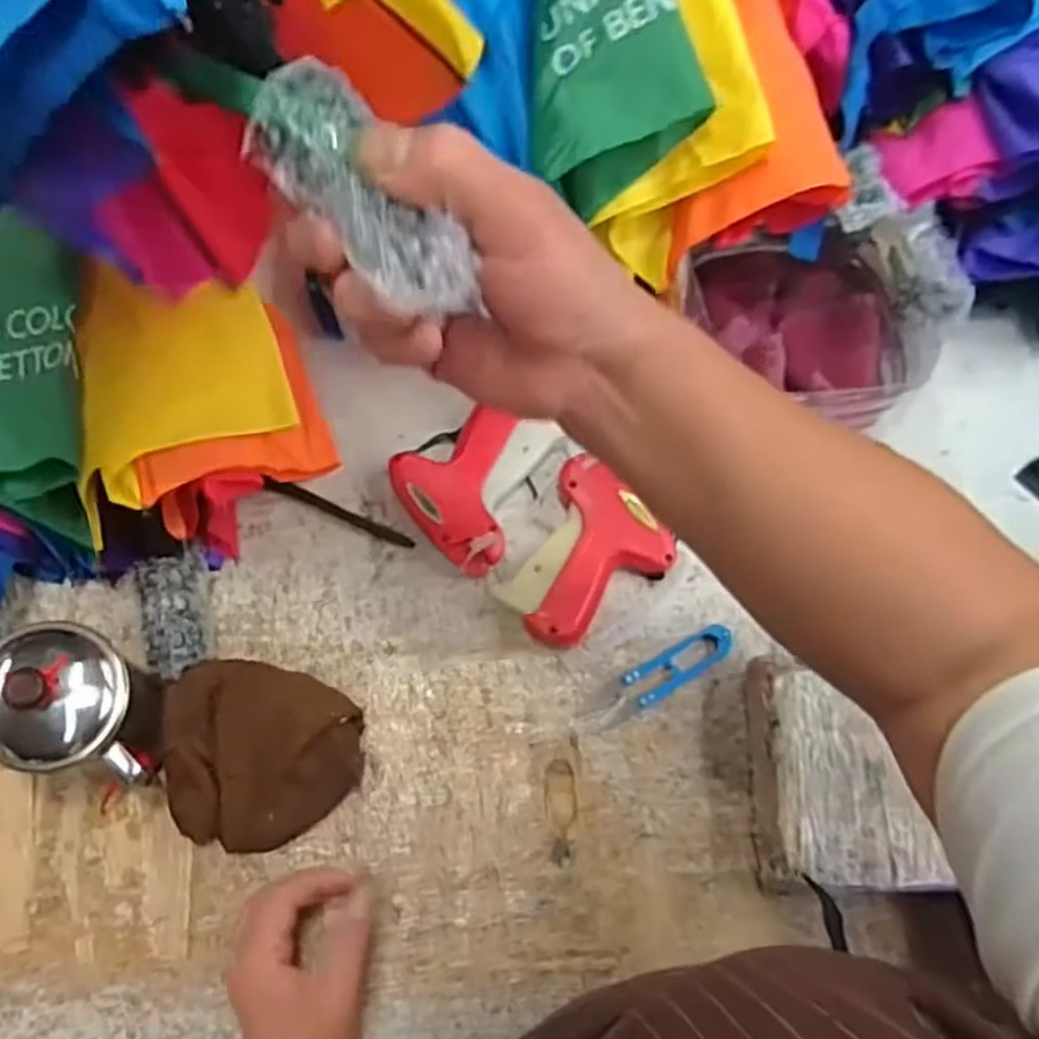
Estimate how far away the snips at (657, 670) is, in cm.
54.0
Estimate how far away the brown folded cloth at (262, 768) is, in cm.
49.2
